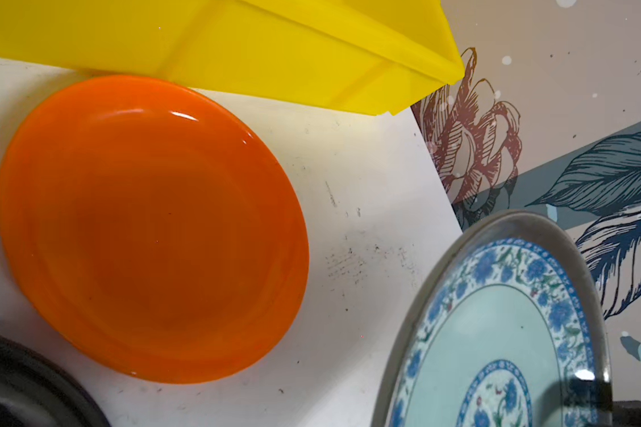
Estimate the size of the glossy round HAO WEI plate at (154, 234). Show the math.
True span ≈ 14.4 cm
Edges: (62, 334), (243, 124)
Span in the image = √((243 - 62)² + (334 - 124)²) = 277 px
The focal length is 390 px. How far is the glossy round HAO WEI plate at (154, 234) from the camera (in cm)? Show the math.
Depth = focal length · true span / span in the image = 390 · 14.4 / 277 = 20.3 cm
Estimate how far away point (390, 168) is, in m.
0.404
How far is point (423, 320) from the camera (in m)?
0.102
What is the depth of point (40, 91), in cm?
17.9
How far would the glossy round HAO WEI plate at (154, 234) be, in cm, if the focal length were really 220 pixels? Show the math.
Depth = focal length · true span / span in the image = 220 · 14.4 / 277 = 11.4 cm
